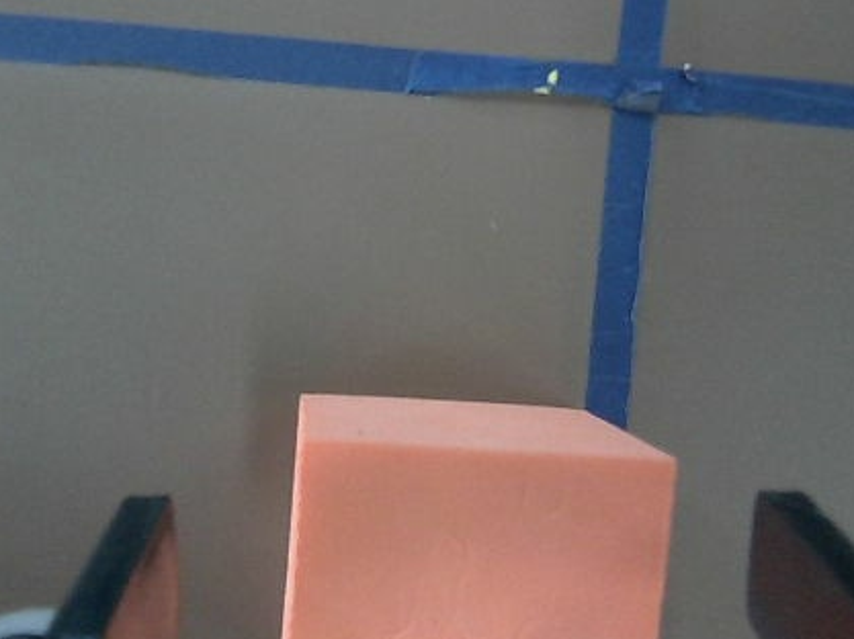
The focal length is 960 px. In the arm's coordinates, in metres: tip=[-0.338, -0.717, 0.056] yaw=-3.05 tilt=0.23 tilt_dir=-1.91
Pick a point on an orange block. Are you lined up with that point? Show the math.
Orange block: pixel (478, 547)
Spot straight below the gripper: (460, 521)
Offset right in the image ≈ 0.002 m
Offset up in the image ≈ -0.002 m
Image right, in the arm's axes = (cos(yaw), sin(yaw)) = (cos(-3.05), sin(-3.05)) = (-0.996, -0.091)
Image up, in the arm's axes = (-sin(yaw), cos(yaw)) = (0.091, -0.996)
Move = offset right · image right + offset up · image up = 0.002 · (-0.996, -0.091) + (-0.002) · (0.091, -0.996) = (-0.002, 0.002) m
New position = tip + move = (-0.338, -0.717) + (-0.002, 0.002) = (-0.340, -0.715) m
Length of the move = √((-0.002)² + 0.002²) = 0.003 m
Lined up (within 0.02 m)? 0.003 < 0.02, so yes
